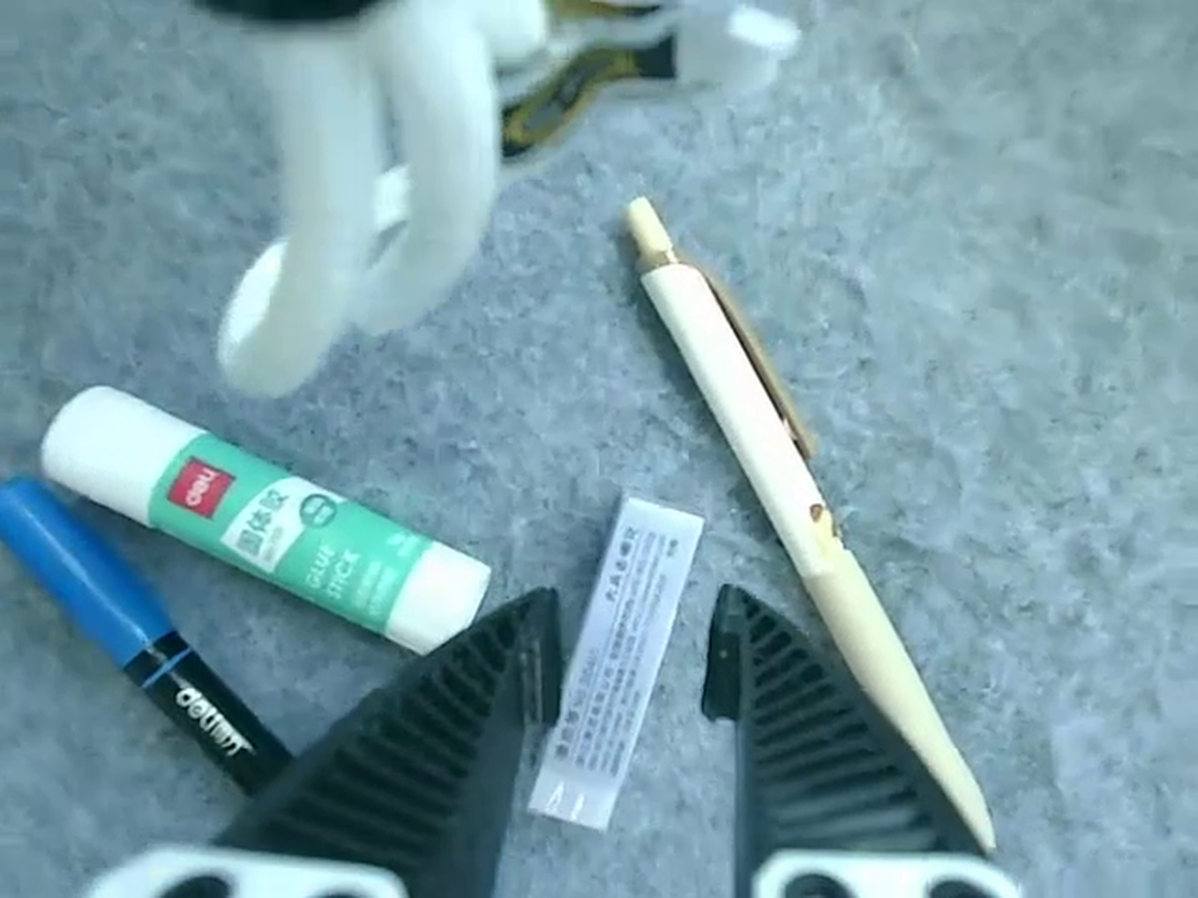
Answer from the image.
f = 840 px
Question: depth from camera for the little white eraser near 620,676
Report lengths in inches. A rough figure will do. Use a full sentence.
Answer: The camera is separated from the little white eraser near 620,676 by 6 inches.

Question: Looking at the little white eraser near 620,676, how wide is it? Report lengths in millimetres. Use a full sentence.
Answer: From the image, the width of the little white eraser near 620,676 is estimated at 16 millimetres.

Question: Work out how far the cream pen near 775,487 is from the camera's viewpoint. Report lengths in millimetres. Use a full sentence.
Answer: The z-distance from the camera to the cream pen near 775,487 is 158 millimetres.

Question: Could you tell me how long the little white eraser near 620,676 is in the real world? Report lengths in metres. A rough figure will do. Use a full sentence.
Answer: Measured along its longest side, the little white eraser near 620,676 is about 0.06 metres.

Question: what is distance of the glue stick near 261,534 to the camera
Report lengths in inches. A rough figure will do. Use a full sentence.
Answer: The z-distance from the camera to the glue stick near 261,534 is 6 inches.

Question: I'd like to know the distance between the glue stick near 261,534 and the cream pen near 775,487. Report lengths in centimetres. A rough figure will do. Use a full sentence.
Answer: The actual distance between the glue stick near 261,534 and the cream pen near 775,487 is close to 9 centimetres.

